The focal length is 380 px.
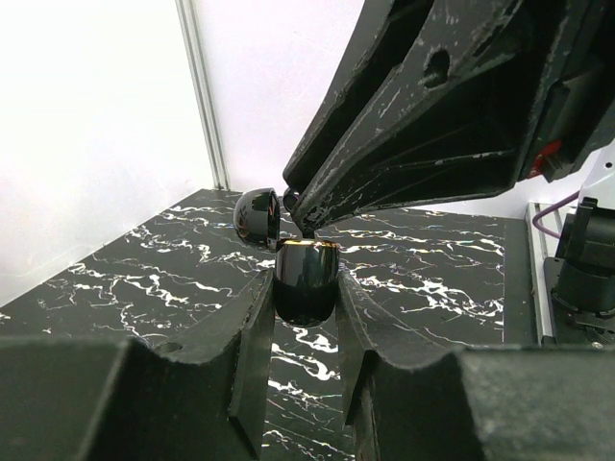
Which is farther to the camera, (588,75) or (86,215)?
(86,215)

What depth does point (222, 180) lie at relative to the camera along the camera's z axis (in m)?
1.001

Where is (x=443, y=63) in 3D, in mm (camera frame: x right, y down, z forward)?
(32, -41, 89)

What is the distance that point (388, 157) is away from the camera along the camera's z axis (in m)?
0.125

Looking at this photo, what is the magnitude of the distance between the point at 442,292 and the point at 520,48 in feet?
1.549

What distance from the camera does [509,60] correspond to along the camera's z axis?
96 mm

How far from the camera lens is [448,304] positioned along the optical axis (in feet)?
1.626

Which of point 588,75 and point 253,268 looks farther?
point 253,268

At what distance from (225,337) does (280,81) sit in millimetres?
816

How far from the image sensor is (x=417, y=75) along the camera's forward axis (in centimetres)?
9.4

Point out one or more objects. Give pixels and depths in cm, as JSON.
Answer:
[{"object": "glossy black rounded charging case", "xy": [306, 277], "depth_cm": 12.3}]

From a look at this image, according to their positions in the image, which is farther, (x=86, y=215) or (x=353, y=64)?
(x=86, y=215)

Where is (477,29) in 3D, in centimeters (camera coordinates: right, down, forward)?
(3.5, -4.2, 7.7)

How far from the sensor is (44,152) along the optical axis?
2.000 feet

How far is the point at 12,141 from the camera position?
567 millimetres

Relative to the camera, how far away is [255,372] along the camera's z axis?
0.280 feet

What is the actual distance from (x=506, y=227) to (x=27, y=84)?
32.43 inches
